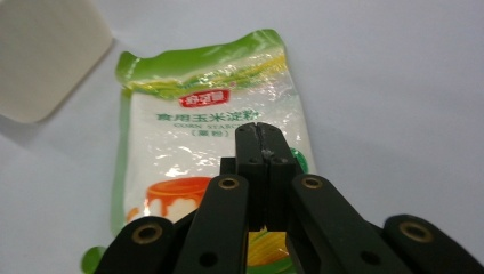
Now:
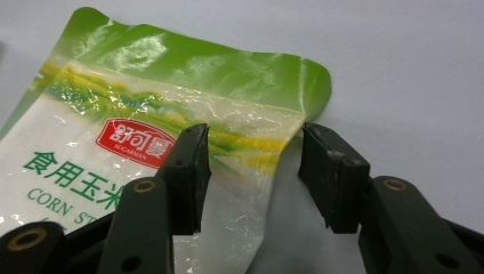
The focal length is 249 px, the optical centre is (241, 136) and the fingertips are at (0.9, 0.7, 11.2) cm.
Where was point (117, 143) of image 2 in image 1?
[193, 104]
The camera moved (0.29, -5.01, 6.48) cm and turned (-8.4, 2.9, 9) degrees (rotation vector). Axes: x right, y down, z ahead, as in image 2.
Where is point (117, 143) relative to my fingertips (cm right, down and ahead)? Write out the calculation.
Same point in image 1: (193, 104)
Lens distortion: small
Without the rotation = (193, 104) rotated by (8.4, -2.9, -9) degrees = (171, 75)
Parallax in y = 75 - 143 = -68 px
Pixels from centre = 75 - 136 = -61 px
Depth = (focal length × move down - pixels from centre × move ahead) / parallax = (249 × (-5.01) - (-61) × 6.48) / (-68) = (-1247.49 - (-395.28)) / (-68) = -852.21 / (-68) = 12.5 cm
Right of the camera = (x - centre x) × depth / focal length = (117 - 241) × 12.5 / 249 = -6.2 cm
Down from the camera = (y - centre y) × depth / focal length = (143 - 136) × 12.5 / 249 = 0.4 cm
From the fingertips = (right, down, depth) - fingertips = (-6.2, 0.4, 12.5) - (0.9, 0.7, 11.2) = (-7.1, -0.3, 1.3) cm
Between the fingers? no
